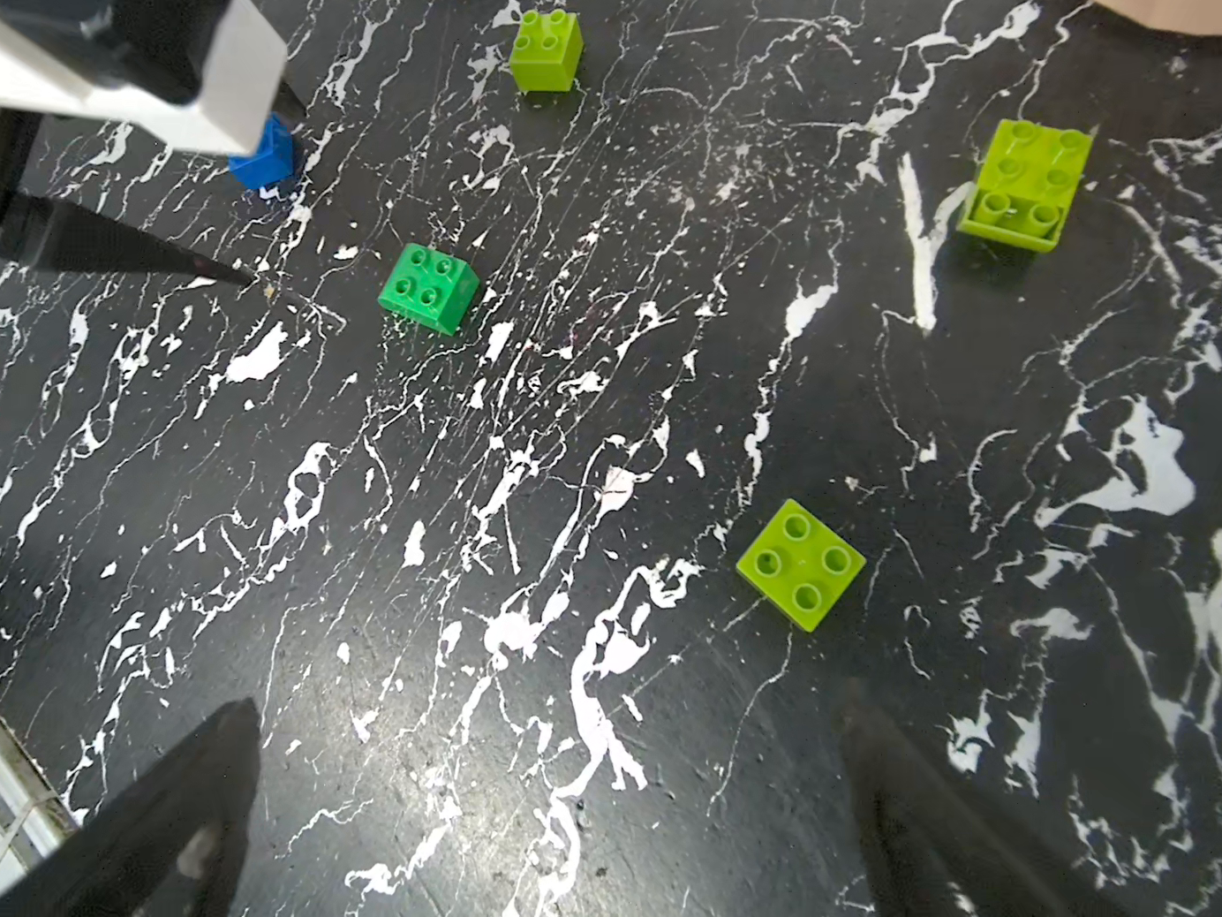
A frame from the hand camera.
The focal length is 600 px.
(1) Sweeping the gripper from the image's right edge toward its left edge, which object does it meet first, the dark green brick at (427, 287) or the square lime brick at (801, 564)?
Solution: the square lime brick
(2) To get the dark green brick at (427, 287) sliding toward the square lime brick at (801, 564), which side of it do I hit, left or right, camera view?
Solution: left
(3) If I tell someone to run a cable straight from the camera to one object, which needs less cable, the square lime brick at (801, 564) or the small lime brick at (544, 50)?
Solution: the square lime brick
